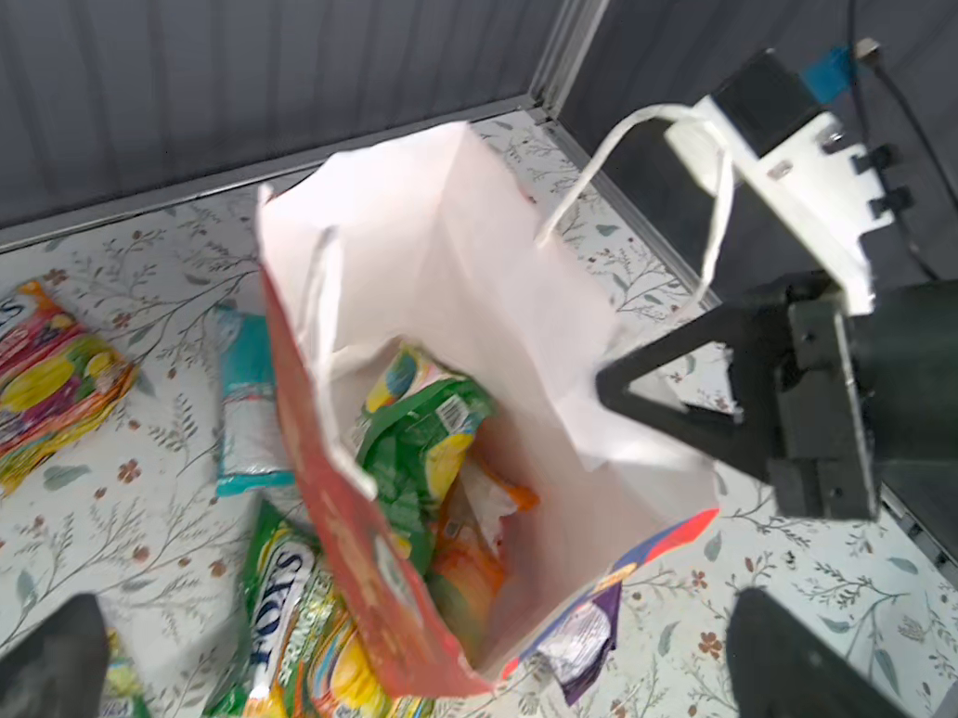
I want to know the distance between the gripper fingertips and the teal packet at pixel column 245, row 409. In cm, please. Approx. 42.5cm
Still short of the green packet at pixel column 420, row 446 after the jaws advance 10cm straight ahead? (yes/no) Yes
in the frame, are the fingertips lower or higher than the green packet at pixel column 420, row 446 Lower
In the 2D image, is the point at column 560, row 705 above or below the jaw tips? Below
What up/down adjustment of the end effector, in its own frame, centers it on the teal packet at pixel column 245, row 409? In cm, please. 22.8cm down
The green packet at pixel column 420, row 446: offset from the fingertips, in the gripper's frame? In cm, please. 0.5cm right; 18.3cm down; 24.2cm forward
